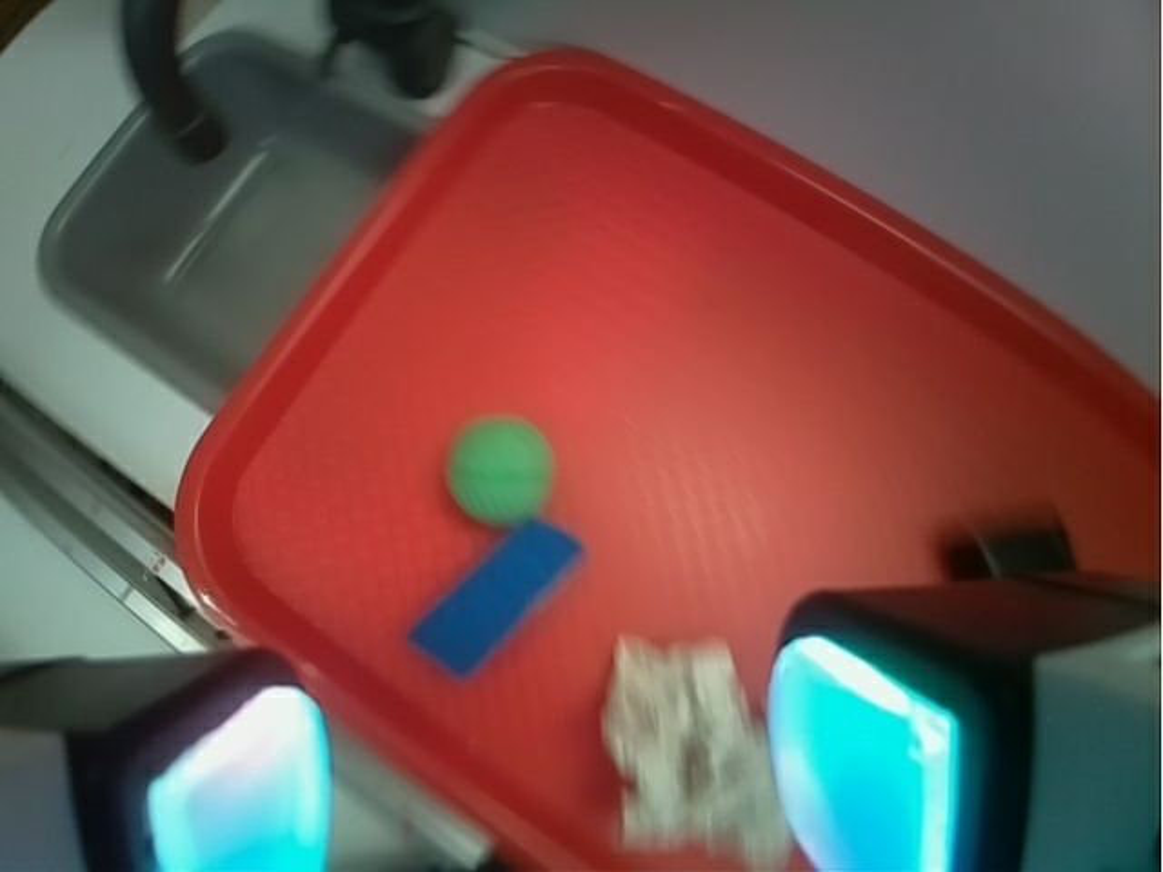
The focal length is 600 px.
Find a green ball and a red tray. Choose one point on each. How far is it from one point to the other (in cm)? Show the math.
Green ball: at (502, 458), depth ≈ 21.2 cm
Red tray: at (776, 386), depth ≈ 25.2 cm
Difference in the image plane ≈ 11.6 cm
Depth difference = 25.2 - 21.2 = 4.0 cm
Total distance = sqrt(difference in the image plane^2 + depth difference^2) = sqrt(11.6^2 + 4.0^2) = 12.3 cm
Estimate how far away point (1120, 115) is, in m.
0.259
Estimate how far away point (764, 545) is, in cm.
24.2
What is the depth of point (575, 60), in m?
0.268
